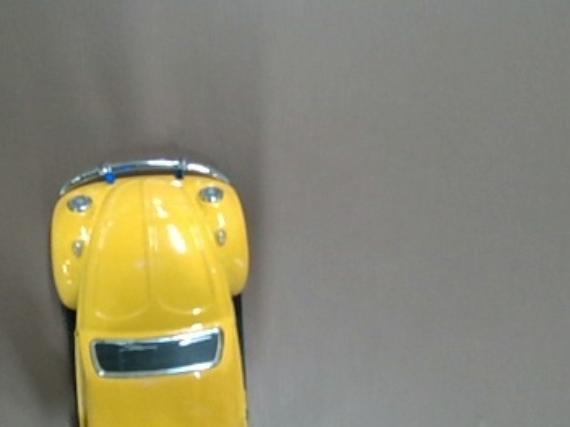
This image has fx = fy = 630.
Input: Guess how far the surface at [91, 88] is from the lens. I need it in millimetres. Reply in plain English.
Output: In camera coordinates, the surface at [91, 88] has a depth of 147 millimetres.
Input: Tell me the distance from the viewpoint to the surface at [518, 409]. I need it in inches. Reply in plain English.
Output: The surface at [518, 409] has a depth from the camera of 7.4 inches.
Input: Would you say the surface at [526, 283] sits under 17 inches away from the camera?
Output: yes
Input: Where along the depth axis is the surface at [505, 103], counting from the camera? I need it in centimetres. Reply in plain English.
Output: The surface at [505, 103] appears at a camera distance of 17.3 centimetres.
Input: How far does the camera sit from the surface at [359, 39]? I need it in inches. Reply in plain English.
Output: Relative to the camera, the surface at [359, 39] sits at a depth of 6.4 inches.
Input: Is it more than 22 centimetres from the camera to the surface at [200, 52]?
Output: no
